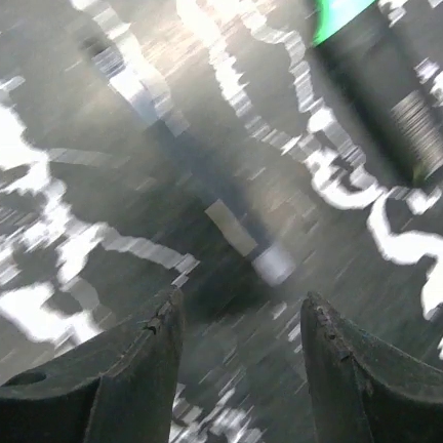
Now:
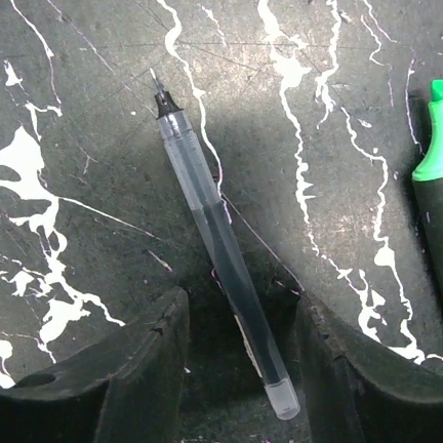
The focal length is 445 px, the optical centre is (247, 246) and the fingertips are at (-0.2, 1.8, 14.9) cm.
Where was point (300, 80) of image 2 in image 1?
out of view
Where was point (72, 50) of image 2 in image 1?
[14, 25]
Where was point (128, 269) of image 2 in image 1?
[118, 193]
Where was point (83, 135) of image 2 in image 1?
[47, 93]
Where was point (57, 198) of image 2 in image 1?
[41, 155]
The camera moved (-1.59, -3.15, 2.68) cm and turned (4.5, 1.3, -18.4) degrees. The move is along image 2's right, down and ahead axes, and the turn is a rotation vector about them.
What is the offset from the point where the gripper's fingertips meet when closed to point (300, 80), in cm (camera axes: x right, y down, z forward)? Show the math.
Same point in image 1: out of view, so can't triangulate
Depth by eye ≈ 13.7 cm
Right of the camera = (x − centre x) × depth / focal length = (300 − 247) × 13.7 / 445 = 1.6 cm
Down from the camera = (y − centre y) × depth / focal length = (80 − 246) × 13.7 / 445 = -5.1 cm
From the fingertips = (right, down, depth) − fingertips = (1.6, -5.1, 13.7) − (-0.2, 1.8, 14.9) = (1.8, -6.9, -1.2) cm
Between the fingers? no
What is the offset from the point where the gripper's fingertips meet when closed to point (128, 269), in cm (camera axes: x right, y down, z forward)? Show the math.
Same point in image 1: (118, 193)
Lens distortion: small
Without the rotation = (118, 193) rotated by (-4.5, -1.3, 18.4) degrees = (126, 188)
Shift in y = 188 − 269 = -81 px
Pixels from centre = 188 − 246 = -58 px
Depth = (focal length × move down − pixels from centre × move ahead) / shift = (445 × (-3.15) − (-58) × 2.68) / (-81) = (-1401.75 − (-155.44)) / (-81) = -1246.31 / (-81) = 15.4 cm
Right of the camera = (x − centre x) × depth / focal length = (128 − 247) × 15.4 / 445 = -4.1 cm
Down from the camera = (y − centre y) × depth / focal length = (269 − 246) × 15.4 / 445 = 0.8 cm
From the fingertips = (right, down, depth) − fingertips = (-4.1, 0.8, 15.4) − (-0.2, 1.8, 14.9) = (-3.9, -1.0, 0.5) cm
Between the fingers? maybe
